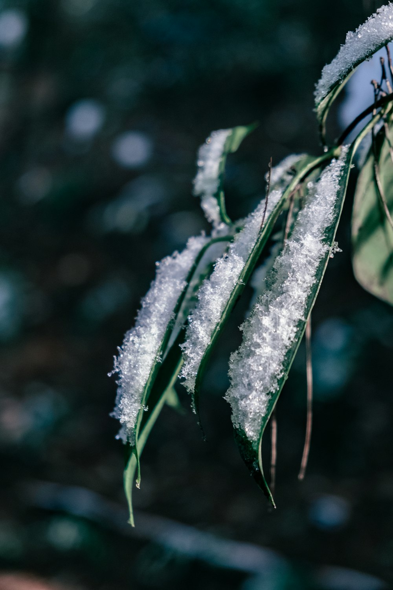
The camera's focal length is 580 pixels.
<question>how far away is the narrow green leaf at pixel (329, 235) from the camera in this shot
Measure in inches. Number only.</question>
<answer>5.9</answer>
